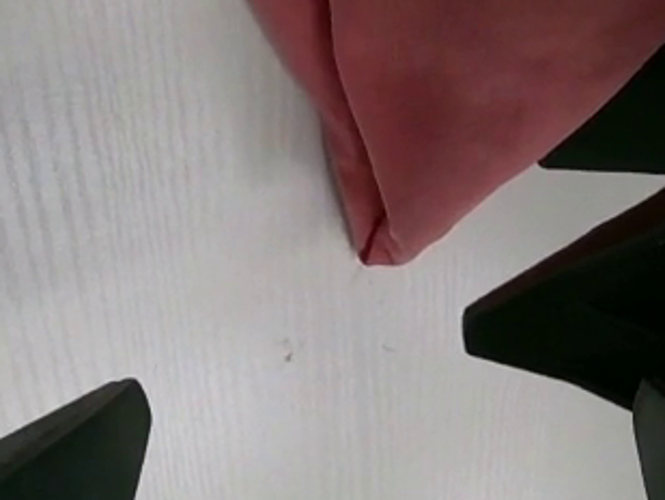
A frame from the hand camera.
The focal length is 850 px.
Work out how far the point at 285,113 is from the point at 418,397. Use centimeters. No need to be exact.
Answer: 13 centimeters
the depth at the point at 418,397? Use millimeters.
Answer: 309 millimeters
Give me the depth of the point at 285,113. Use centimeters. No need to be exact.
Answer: 23 centimeters
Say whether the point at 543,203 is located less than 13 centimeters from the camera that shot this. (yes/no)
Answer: No
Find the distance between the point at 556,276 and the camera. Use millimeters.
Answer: 190 millimeters
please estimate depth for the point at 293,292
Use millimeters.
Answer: 256 millimeters
